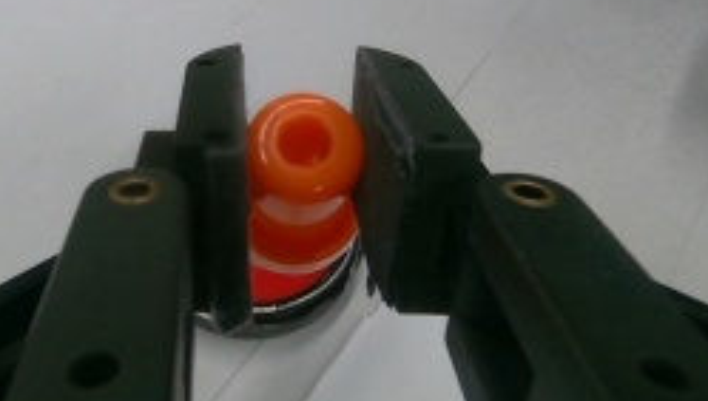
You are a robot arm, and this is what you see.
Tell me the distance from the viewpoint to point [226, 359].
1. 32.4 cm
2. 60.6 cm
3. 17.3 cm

3.

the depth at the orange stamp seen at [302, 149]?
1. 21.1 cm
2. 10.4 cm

2.

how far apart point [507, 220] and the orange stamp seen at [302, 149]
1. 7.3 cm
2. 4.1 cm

2.

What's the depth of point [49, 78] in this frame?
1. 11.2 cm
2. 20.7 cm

2.

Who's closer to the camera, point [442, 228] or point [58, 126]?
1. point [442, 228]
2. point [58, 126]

1.

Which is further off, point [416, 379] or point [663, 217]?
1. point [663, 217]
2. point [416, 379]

1.

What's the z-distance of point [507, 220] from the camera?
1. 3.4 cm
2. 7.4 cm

2.

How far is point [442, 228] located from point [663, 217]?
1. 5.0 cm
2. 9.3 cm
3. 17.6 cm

3.

